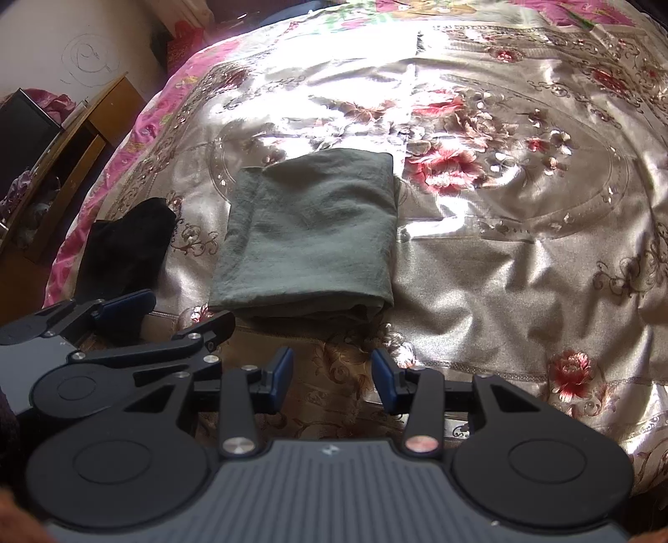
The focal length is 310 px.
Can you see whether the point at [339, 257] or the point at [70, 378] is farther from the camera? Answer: point at [339, 257]
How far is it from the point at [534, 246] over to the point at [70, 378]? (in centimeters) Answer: 39.8
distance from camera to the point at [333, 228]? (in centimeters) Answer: 32.8
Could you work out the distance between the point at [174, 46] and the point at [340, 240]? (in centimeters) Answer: 246.6
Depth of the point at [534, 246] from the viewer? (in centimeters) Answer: 29.0
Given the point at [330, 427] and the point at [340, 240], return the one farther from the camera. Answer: point at [340, 240]
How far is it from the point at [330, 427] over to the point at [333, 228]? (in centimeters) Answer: 20.2
